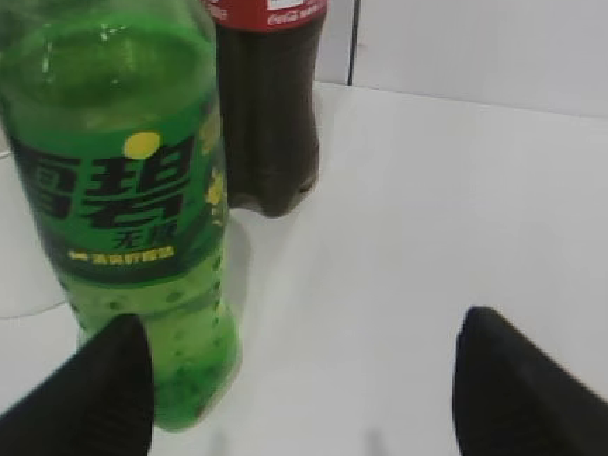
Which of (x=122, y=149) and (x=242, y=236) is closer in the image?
(x=122, y=149)

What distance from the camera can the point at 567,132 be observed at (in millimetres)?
390

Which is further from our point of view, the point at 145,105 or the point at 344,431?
the point at 344,431

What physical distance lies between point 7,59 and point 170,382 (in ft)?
0.40

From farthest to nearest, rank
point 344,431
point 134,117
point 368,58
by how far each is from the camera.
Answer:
point 368,58 > point 344,431 > point 134,117

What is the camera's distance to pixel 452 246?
1.062 ft

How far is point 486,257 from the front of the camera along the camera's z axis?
319mm

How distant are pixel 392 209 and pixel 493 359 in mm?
241

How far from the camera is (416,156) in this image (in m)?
0.37

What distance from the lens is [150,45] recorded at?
16.1 centimetres

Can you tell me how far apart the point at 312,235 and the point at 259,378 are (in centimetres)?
8.2

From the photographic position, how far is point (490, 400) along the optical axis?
10.3cm

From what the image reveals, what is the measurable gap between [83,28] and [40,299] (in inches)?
6.48

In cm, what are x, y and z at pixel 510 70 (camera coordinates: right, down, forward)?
(12.0, -9.2, 40.0)

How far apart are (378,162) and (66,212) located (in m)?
0.22

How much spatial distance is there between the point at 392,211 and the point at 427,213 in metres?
0.02

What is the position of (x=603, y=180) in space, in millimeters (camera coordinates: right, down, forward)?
(156, -25, 360)

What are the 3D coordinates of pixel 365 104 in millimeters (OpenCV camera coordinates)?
(37, -74, 411)

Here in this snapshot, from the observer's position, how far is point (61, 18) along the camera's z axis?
0.15 m

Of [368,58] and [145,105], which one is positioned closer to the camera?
[145,105]

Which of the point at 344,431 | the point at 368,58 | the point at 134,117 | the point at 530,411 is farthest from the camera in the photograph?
the point at 368,58

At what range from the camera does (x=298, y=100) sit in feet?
1.01

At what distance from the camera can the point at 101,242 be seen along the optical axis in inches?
7.28
